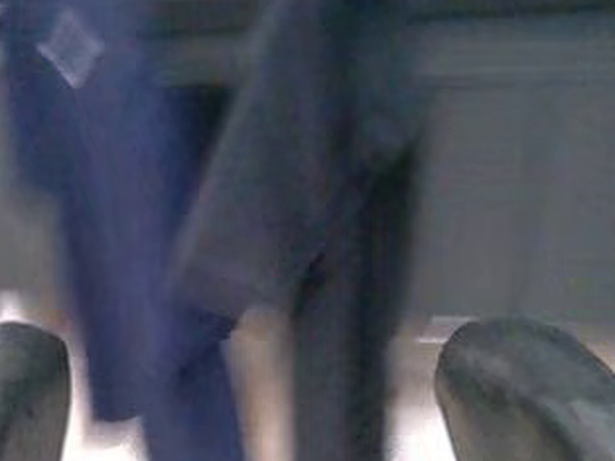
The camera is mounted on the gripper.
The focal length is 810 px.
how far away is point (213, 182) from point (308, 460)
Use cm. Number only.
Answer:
36.9
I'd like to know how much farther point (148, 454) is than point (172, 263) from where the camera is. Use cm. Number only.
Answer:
25.7
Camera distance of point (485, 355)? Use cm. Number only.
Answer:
9.4
